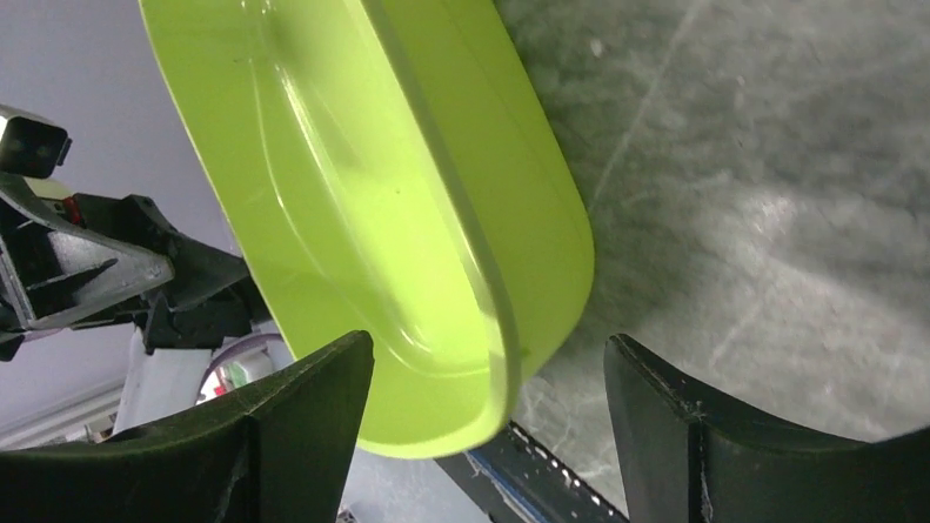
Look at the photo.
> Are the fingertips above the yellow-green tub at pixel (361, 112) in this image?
no
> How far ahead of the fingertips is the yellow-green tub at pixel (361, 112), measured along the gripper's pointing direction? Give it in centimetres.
21.4 centimeters
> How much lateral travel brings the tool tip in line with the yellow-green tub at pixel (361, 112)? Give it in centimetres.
left 9.0 centimeters
